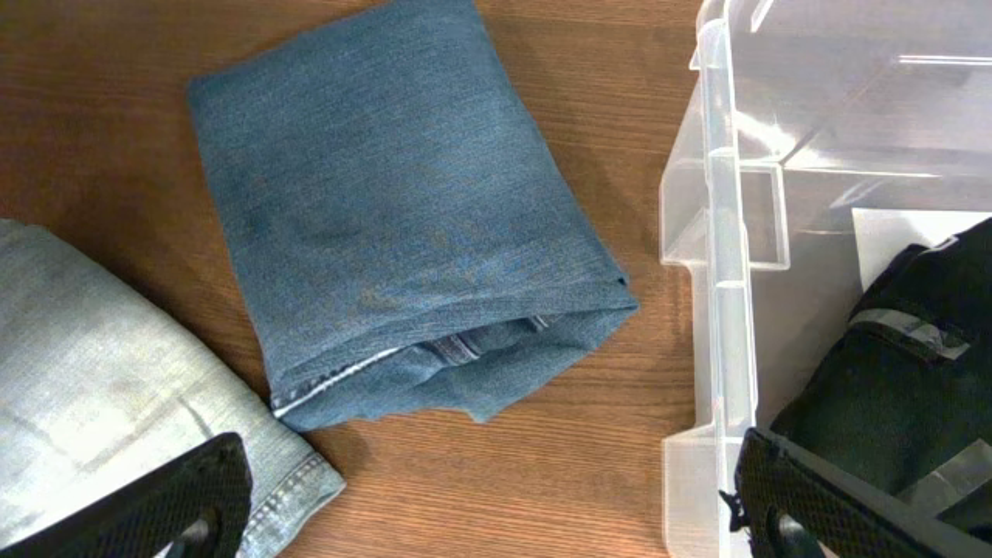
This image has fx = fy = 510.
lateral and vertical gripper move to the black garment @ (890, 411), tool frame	Right 18.3cm, down 8.5cm.
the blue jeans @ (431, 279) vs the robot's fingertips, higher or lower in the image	Higher.
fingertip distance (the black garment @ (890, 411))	23.1cm.
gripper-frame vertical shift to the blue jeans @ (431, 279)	Down 3.9cm.
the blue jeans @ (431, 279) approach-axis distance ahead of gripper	15.6cm.
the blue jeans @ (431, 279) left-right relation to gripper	Left.
